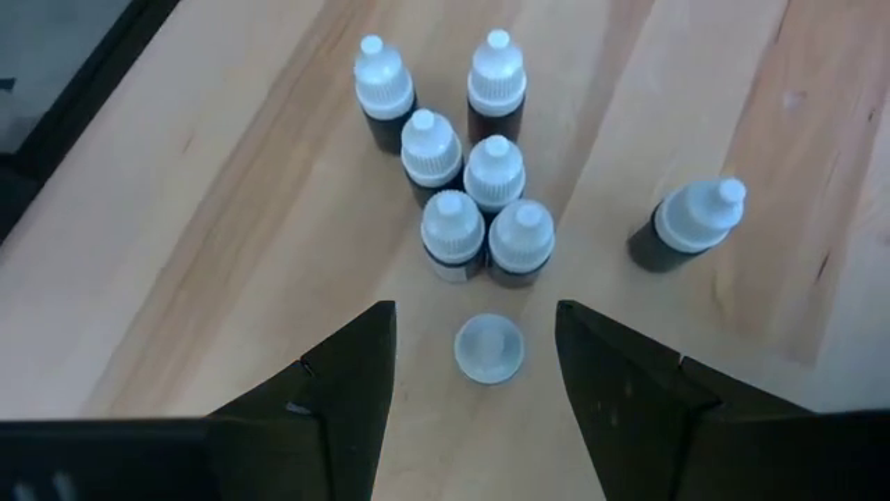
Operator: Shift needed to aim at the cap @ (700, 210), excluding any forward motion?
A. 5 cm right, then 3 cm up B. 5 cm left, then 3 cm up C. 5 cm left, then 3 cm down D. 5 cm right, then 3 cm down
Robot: A
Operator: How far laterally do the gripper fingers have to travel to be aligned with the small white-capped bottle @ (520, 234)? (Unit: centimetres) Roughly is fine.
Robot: 1 cm right
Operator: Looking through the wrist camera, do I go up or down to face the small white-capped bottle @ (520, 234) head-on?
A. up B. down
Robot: A
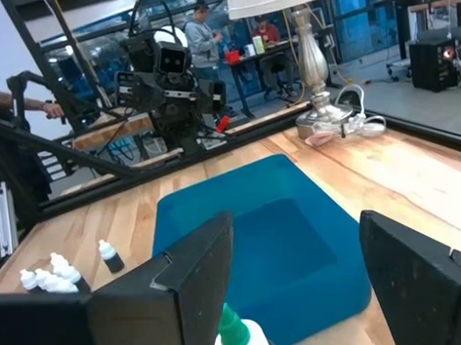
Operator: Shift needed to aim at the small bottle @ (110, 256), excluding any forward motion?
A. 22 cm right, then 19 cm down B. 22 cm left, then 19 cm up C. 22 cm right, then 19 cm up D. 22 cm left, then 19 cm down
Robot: D
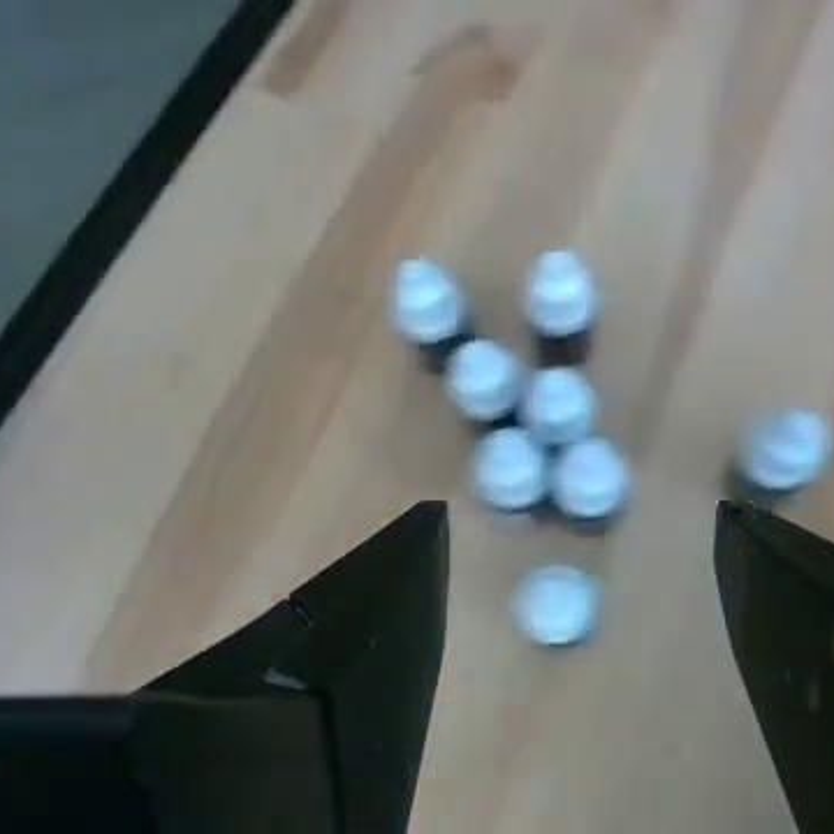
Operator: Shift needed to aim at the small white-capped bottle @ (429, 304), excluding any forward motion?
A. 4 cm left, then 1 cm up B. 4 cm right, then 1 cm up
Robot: A
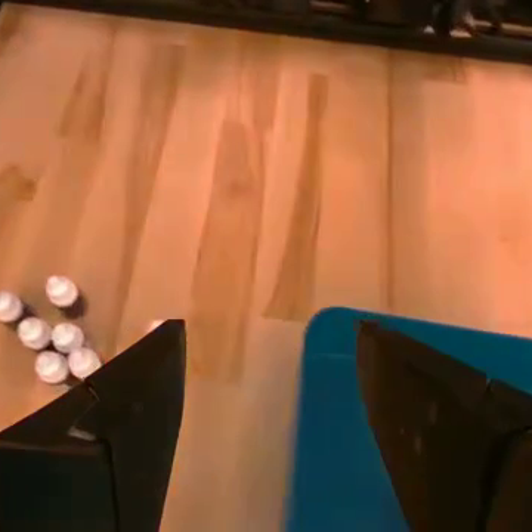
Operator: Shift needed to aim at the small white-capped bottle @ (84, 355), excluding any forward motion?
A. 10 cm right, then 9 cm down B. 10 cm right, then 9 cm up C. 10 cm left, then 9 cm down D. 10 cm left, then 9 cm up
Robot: C
